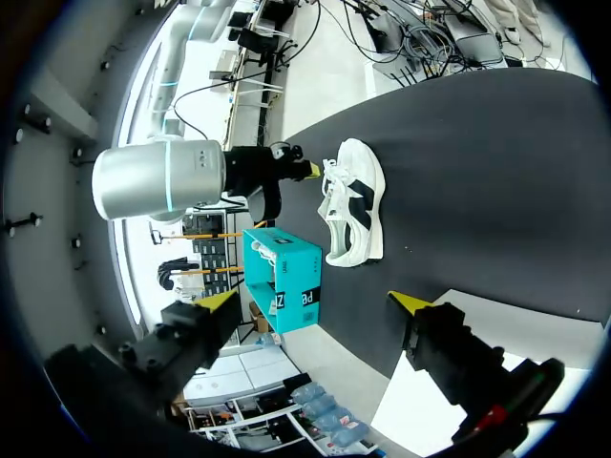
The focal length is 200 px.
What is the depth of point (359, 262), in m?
0.409
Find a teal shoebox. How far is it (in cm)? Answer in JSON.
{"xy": [284, 286], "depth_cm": 57.0}
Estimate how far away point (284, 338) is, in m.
2.932
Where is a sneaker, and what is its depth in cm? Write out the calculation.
Location: (353, 181)
Opposite edges: (323, 201), (379, 204)
Apparent span = sqrt((379 - 323)**2 + (204 - 201)**2) = 56 px
Real span ~ 12.2 cm
Depth = focal length * real span / apparent span = 200 * 12.2 / 56 = 43.6 cm
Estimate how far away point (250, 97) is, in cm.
304.7
